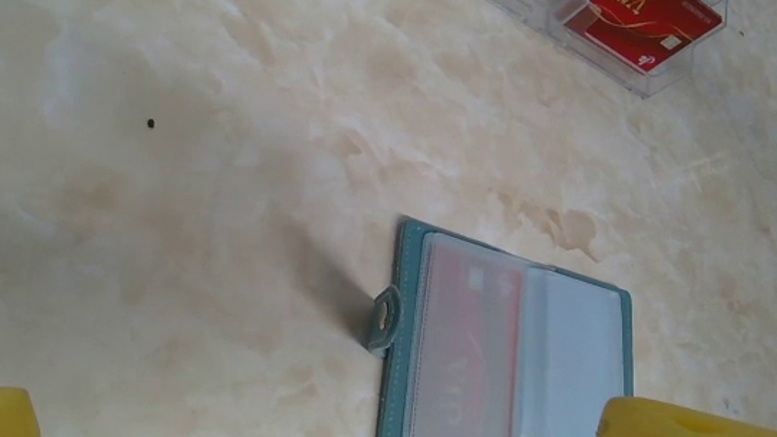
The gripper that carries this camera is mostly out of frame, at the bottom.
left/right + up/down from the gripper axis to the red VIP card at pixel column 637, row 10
0.194 m right and 0.035 m up

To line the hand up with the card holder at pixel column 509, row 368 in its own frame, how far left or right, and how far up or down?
0.088 m right and 0.104 m down

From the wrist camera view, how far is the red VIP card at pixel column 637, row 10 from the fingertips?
approx 0.352 m

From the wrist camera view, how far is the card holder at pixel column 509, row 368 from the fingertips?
approx 0.190 m

